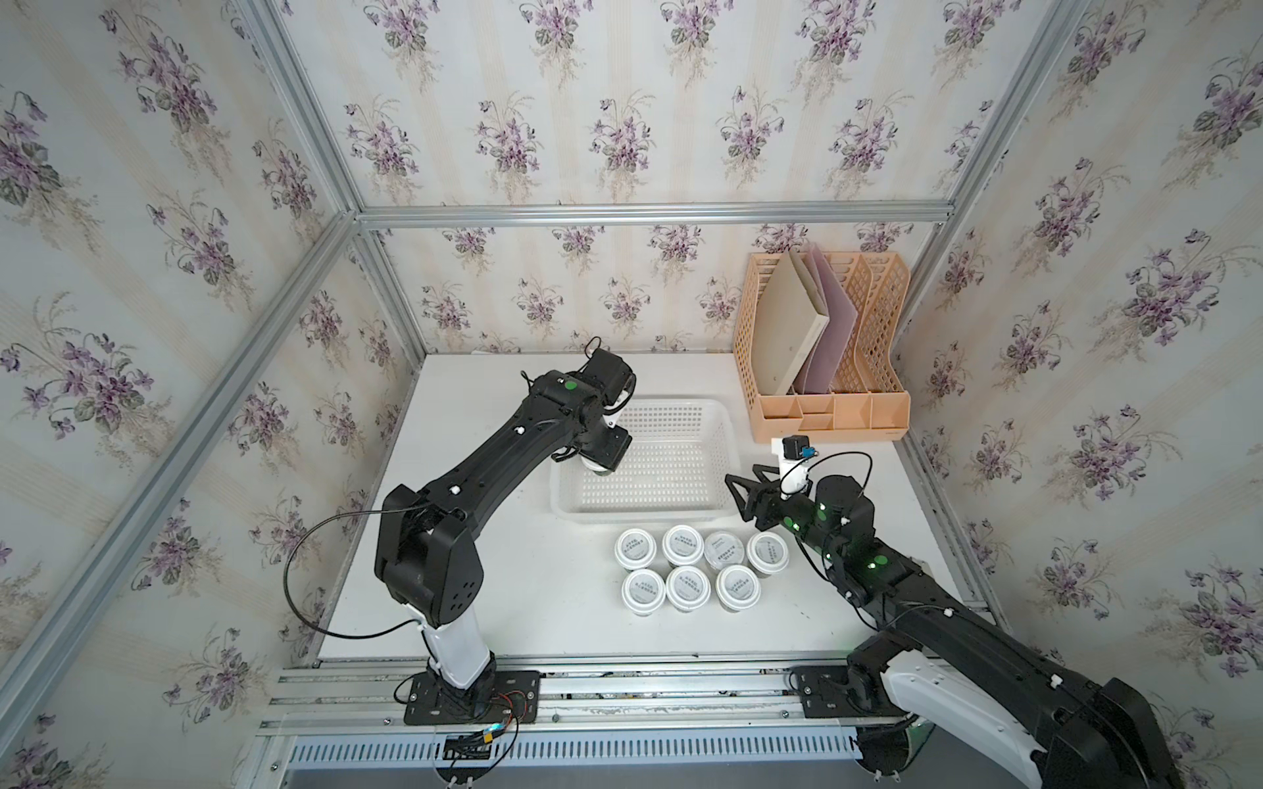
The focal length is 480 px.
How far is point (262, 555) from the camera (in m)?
0.75
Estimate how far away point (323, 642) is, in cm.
80.0
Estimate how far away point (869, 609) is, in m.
0.60
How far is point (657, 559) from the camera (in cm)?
82.6
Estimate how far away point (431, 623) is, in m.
0.48
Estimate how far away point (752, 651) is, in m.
0.80
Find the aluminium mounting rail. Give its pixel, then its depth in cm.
(898, 701), 62.3 cm
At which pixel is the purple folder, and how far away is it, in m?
(817, 370), 1.054 m
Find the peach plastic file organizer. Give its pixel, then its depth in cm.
(814, 333), 90.1 cm
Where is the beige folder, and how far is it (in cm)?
(791, 300), 95.9 cm
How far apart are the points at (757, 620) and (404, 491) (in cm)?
63.2
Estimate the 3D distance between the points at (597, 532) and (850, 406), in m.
0.61
